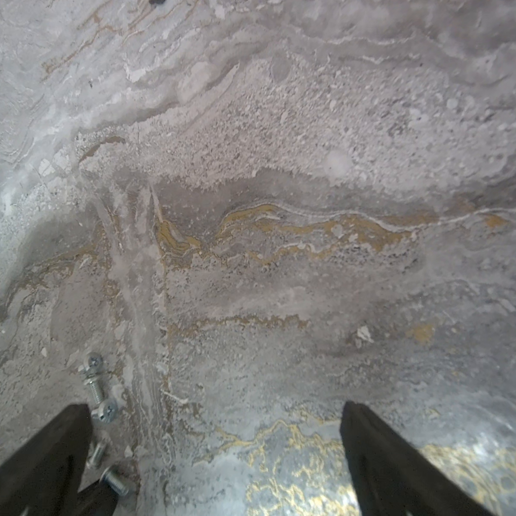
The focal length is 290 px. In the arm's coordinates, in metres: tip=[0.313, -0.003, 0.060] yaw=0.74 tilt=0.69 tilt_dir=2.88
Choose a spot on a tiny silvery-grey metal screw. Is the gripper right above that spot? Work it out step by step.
Tiny silvery-grey metal screw: pixel (121, 486)
Spot straight below the gripper: (262, 375)
Gap right in the picture ≈ -0.085 m
Gap up in the picture ≈ -0.069 m
Picture right, in the arm's axes = (cos(yaw), sin(yaw)) = (cos(0.74), sin(0.74)) = (0.738, 0.674)
Picture up, in the arm's axes = (-sin(yaw), cos(yaw)) = (-0.674, 0.738)
Move = gap right × picture right + gap up × picture up = -0.085 × (0.738, 0.674) + (-0.069) × (-0.674, 0.738) = (-0.016, -0.108) m
Goal = tip + move = (0.313, -0.003) + (-0.016, -0.108) = (0.297, -0.111) m
Length of the move = √((-0.016)² + (-0.108)²) = 0.109 m
Lined up (within 0.02 m)? 0.109 ≥ 0.02, so no
